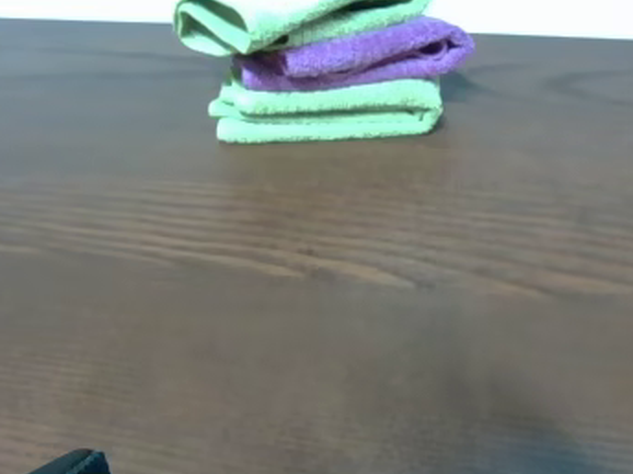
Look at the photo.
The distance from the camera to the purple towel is 424 millimetres.
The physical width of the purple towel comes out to 32 millimetres.
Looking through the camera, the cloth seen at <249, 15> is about 350 millimetres away.
